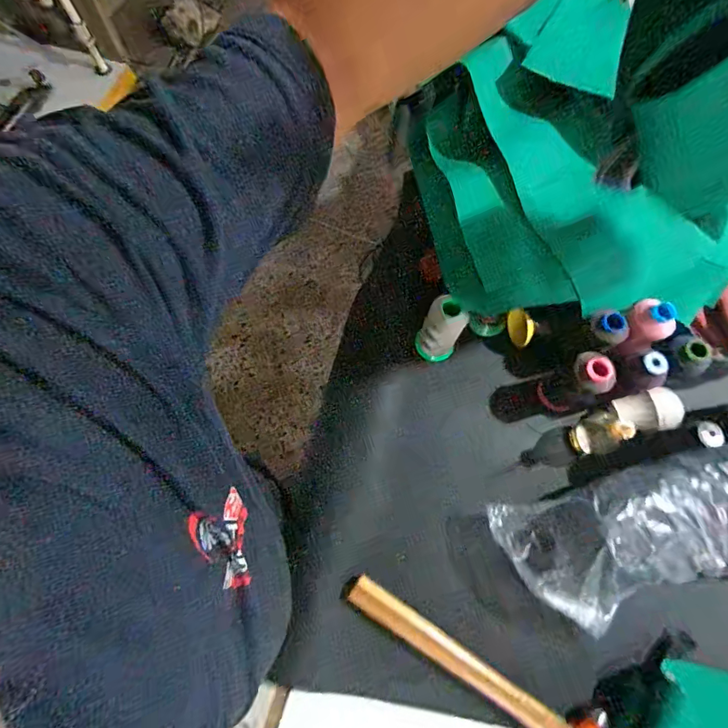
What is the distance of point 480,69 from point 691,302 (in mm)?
437

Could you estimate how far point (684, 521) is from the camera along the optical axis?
1.578 feet

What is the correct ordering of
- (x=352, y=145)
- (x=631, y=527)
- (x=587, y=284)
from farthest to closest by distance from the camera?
(x=587, y=284) → (x=352, y=145) → (x=631, y=527)

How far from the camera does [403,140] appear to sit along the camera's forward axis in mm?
540

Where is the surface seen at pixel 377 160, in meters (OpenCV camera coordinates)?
(0.018, -0.271, 0.549)

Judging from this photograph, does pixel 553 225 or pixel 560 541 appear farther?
pixel 553 225

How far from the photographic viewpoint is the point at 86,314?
0.42 metres

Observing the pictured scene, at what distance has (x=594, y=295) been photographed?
0.59 metres

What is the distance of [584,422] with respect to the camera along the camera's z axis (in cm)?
59.0

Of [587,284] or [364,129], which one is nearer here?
[364,129]

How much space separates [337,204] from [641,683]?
731 mm

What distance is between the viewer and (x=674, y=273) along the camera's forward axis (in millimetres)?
561

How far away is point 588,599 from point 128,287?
24.18 inches

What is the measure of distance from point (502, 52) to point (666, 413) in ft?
1.76

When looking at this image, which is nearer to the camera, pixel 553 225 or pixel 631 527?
pixel 631 527

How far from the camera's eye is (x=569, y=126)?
54.2 cm

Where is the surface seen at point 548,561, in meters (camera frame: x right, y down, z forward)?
(0.218, 0.234, 0.486)

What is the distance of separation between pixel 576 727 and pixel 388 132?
0.76 m

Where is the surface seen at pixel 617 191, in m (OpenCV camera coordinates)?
(0.322, -0.220, 0.523)

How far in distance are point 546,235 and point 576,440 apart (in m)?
0.30

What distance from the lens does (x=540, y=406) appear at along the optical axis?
0.63 metres

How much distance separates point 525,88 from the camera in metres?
0.56

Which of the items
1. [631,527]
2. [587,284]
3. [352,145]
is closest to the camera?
[631,527]
